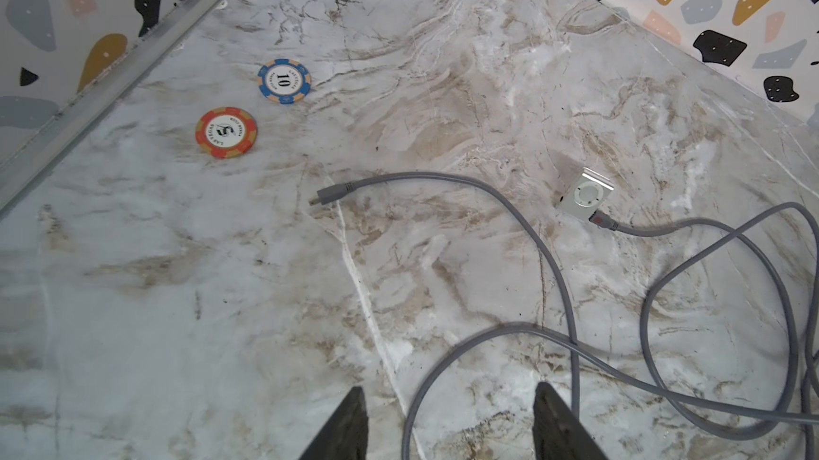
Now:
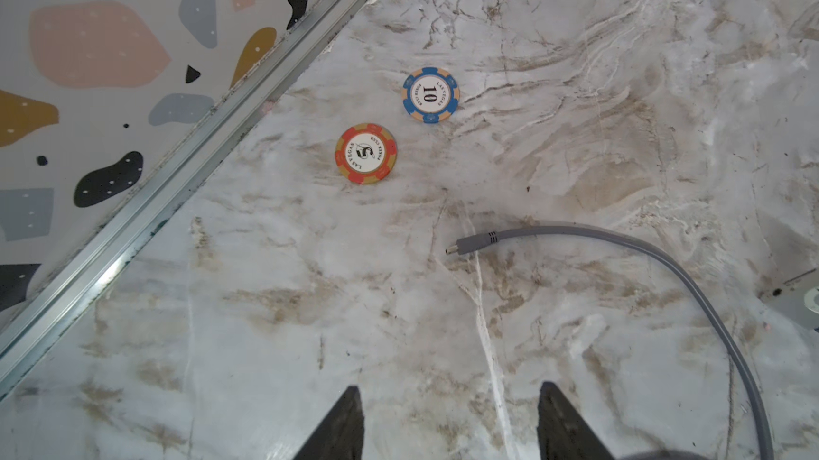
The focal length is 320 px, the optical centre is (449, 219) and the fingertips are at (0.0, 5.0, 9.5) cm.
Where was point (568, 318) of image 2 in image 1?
[418, 241]
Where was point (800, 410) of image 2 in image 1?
[588, 277]
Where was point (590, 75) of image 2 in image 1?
[419, 61]
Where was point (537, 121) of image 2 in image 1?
[380, 97]
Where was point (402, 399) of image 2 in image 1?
[281, 329]
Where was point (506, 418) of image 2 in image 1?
[374, 325]
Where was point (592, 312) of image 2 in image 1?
[437, 233]
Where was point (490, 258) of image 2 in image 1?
[350, 205]
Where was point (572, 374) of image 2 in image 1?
[425, 281]
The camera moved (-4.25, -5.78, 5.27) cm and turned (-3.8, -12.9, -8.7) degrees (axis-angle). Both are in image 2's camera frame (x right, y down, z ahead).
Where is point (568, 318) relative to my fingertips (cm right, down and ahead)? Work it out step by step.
Match in image 1: (418, 241)
Lens distortion: small
Without the rotation = (418, 241) rotated by (3.8, 12.9, 8.7) degrees = (489, 220)
Parallax in y = 220 - 318 = -98 px
Pixels from centre = 220 - 219 = 1 px
Depth = (focal length × move down - pixels from centre × move ahead) / parallax = (320 × (-5.78) - 1 × 5.27) / (-98) = (-1849.6 - 5.27) / (-98) = -1854.87 / (-98) = 18.9 cm
Right of the camera ≈ 7.1 cm
Down from the camera ≈ 5.5 cm
Offset = (right, down, depth) - fingertips = (7.1, 5.5, 18.9) - (0.0, 5.0, 9.5) = (7.1, 0.5, 9.4) cm
Would closing now pinch that exact spot? no
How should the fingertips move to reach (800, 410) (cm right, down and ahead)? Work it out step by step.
Match in image 1: (588, 277)
Lens distortion: small
Without the rotation = (588, 277) rotated by (3.8, 12.9, 8.7) degrees = (671, 290)
Parallax in x = 671 - 800 = -129 px
Pixels from centre = 671 - 449 = 222 px
Depth = (focal length × move right - pixels from centre × move ahead) / parallax = (320 × (-4.25) - 222 × 5.27) / (-129) = (-1360 - 1169.94) / (-129) = -2529.94 / (-129) = 19.6 cm
Right of the camera ≈ 21.7 cm
Down from the camera ≈ 10.9 cm
Offset = (right, down, depth) - fingertips = (21.7, 10.9, 19.6) - (0.0, 5.0, 9.5) = (21.7, 5.9, 10.1) cm
Would closing now pinch that exact spot? no
